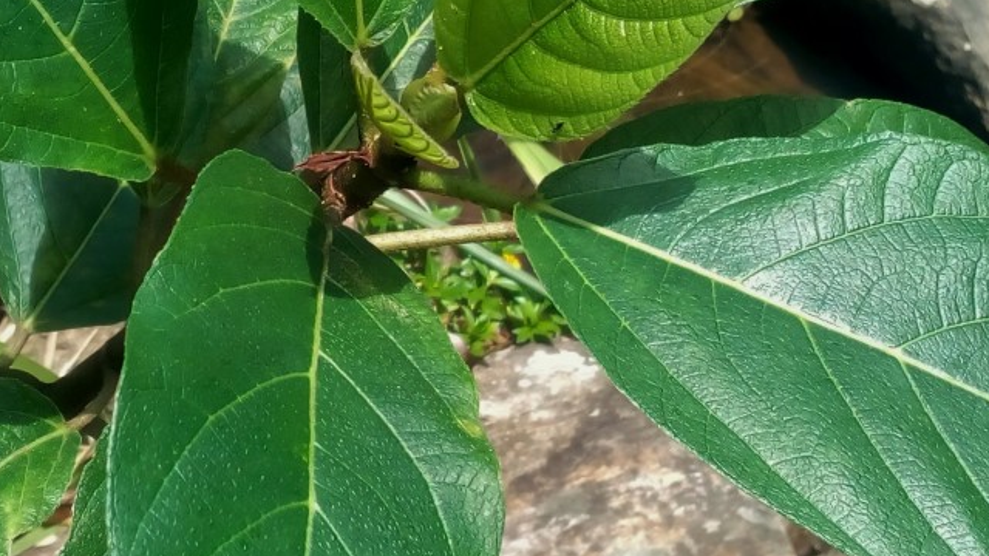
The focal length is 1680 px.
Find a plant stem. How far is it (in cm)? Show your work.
Position in the image: (444, 235)
Opposite edges: (371, 243), (518, 230)
Span in the image = √((518 − 371)² + (243 − 230)²) = 148 px
True span ≈ 3.2 cm
Depth = focal length × true span ÷ span in the image = 1680 × 3.2 ÷ 148 = 36.3 cm
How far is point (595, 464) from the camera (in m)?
0.69
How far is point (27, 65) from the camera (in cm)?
34.9
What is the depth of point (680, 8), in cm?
30.5
